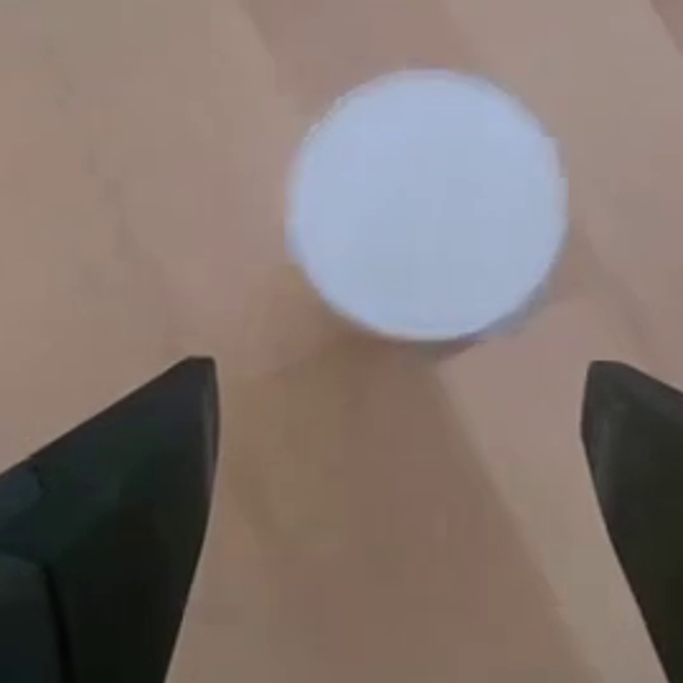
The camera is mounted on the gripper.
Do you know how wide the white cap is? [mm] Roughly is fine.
It's about 48 millimetres across.
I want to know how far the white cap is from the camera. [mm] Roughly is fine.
About 146 millimetres.
